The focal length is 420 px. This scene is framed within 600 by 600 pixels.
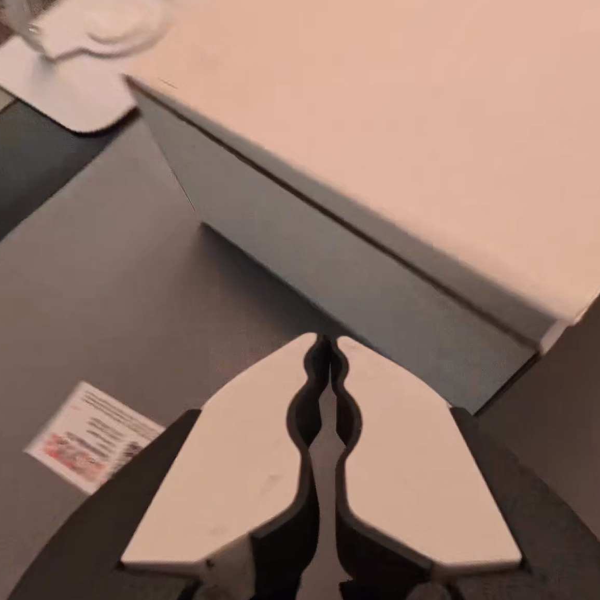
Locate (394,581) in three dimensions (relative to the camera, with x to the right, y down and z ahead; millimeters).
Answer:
(16, 47, 61)

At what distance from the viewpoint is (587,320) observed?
0.241 m

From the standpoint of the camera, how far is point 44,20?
1.524ft

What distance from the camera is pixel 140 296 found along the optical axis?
0.300 metres

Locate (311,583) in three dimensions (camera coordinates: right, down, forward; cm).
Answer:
(0.6, 14.8, 19.2)

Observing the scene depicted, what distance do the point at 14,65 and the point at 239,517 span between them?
0.506 m

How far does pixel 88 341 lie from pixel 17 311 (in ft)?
0.202

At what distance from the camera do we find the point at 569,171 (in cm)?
14.7

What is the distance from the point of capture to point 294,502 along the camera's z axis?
68mm

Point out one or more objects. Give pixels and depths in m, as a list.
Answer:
- white sticker (93, 436): 0.252 m
- flat white cardboard box (454, 86): 0.182 m

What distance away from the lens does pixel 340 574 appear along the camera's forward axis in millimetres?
193

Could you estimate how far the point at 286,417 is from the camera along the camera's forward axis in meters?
0.090

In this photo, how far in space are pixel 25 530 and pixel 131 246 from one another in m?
0.192

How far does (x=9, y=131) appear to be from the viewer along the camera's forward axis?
1.328ft
